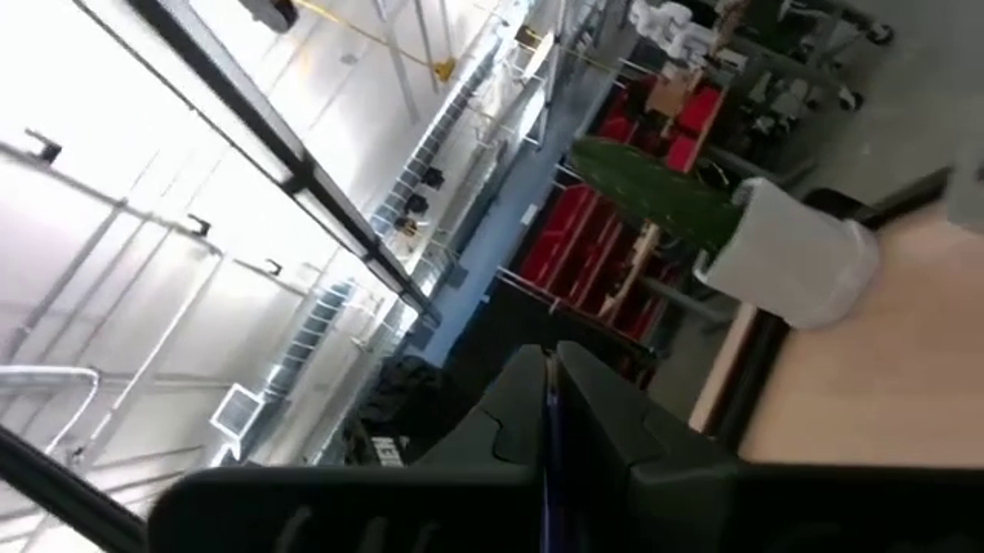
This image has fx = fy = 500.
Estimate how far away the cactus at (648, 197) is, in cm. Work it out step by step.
Physical span ~ 6.1 cm
Edges: (639, 216), (665, 167)
Span in the image = sqrt((665 - 639)**2 + (216 - 167)**2) = 55 px
Depth = focal length * physical span / span in the image = 500 * 6.1 / 55 = 55.5 cm
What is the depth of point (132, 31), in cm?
109.7
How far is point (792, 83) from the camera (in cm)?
371.6
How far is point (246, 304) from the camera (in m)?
3.19
